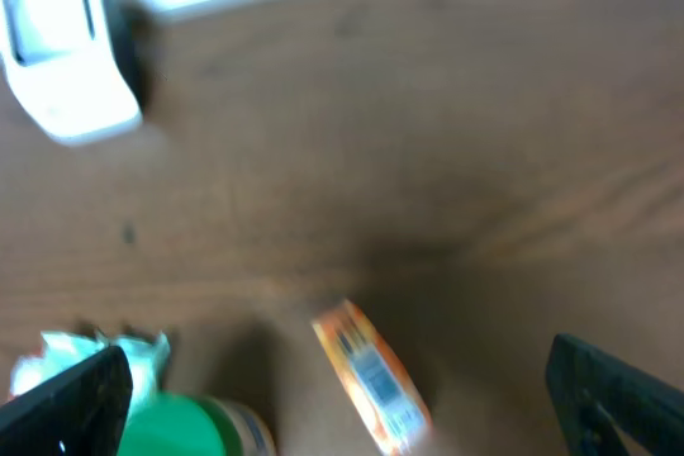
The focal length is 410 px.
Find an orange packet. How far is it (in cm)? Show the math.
Position in the image: (375, 379)
Edge pixels: (347, 392), (400, 363)
Apparent size = sqrt((400 - 347)^2 + (392 - 363)^2) = 60 px
Real size: about 3.1 cm
Depth = focal length * real size / apparent size = 410 * 3.1 / 60 = 21.2 cm
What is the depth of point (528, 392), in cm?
23.7
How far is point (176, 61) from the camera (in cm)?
40.7
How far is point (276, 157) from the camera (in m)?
0.337
